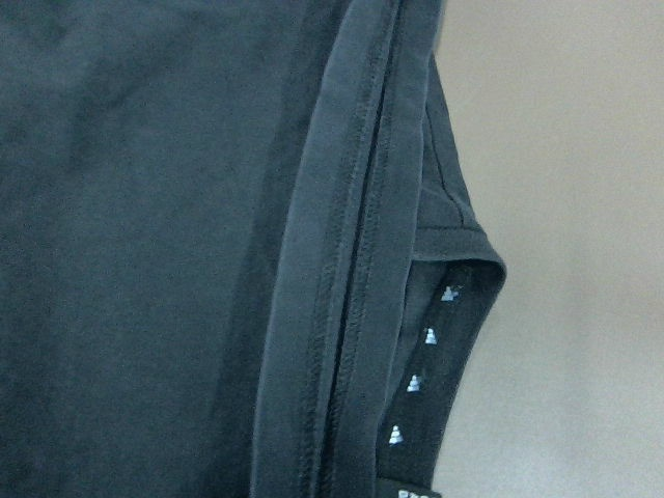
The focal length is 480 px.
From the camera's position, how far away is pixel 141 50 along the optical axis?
0.593 ft

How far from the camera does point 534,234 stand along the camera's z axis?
234 millimetres

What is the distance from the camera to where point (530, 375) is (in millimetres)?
212

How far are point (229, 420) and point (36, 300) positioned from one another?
73 millimetres

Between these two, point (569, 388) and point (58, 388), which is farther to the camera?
point (569, 388)

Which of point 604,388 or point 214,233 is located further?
point 604,388

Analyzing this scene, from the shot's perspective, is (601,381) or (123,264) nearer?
(123,264)

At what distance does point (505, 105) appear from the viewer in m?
0.252

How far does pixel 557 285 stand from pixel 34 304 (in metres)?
0.216

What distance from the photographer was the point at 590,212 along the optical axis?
0.248 m

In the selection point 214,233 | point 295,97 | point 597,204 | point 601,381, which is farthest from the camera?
point 597,204

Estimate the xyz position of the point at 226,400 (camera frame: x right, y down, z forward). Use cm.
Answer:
(-3.6, 5.2, 16.2)

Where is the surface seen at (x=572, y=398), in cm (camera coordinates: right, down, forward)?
(10.7, 6.8, 21.4)

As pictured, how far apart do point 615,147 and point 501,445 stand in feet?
0.580

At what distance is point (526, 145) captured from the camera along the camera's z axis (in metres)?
0.248

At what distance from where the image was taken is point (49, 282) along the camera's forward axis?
6.12 inches

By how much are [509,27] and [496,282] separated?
157 mm

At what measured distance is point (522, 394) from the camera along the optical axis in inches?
8.19

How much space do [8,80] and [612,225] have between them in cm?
27.4

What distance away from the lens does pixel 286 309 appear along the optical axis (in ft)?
0.574

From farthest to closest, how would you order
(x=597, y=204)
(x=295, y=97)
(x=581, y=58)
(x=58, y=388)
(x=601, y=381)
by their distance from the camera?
(x=581, y=58)
(x=597, y=204)
(x=601, y=381)
(x=295, y=97)
(x=58, y=388)

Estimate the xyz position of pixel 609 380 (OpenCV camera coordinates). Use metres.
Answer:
(0.128, 0.062, 0.223)

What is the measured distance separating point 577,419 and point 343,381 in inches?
4.53
